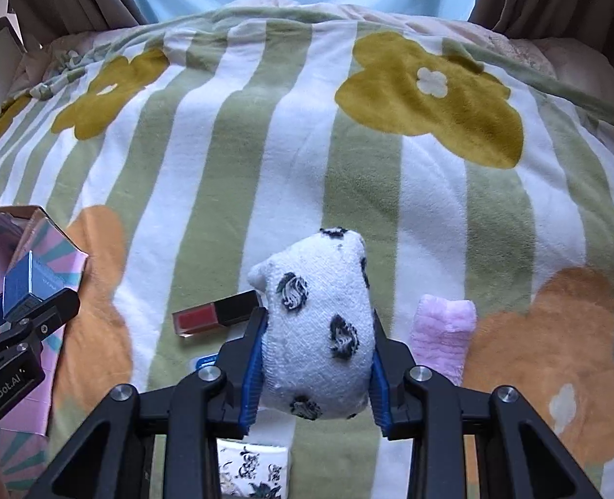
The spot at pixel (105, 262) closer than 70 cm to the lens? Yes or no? yes
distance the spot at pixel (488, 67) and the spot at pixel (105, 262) Straight line: 59.9 cm.
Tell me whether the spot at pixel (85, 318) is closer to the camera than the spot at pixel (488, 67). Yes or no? yes
